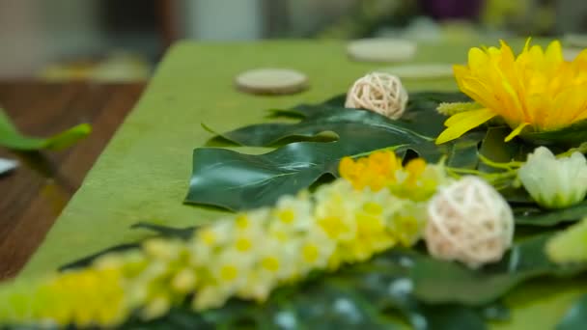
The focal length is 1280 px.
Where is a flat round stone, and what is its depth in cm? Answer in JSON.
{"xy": [420, 70], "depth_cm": 72.3}
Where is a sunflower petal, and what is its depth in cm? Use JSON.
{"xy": [463, 123], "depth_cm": 54.1}
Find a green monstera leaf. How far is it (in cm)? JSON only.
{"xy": [319, 156], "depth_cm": 54.8}
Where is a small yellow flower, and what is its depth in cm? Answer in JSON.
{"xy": [371, 170], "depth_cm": 47.5}
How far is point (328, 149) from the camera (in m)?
0.553
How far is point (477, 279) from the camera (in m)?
0.446
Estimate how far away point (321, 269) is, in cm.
44.7
